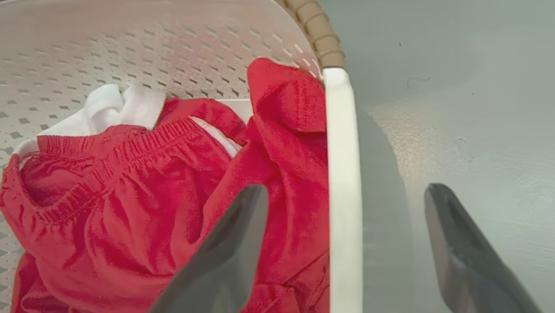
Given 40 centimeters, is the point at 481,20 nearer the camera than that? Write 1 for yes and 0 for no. 1
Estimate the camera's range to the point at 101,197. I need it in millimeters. 282 millimeters
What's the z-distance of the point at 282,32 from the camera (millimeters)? 198 millimeters
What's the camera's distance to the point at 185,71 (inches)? 10.8 inches
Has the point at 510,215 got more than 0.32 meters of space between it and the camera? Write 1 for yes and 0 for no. 0
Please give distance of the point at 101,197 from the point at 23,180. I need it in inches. 2.5 inches
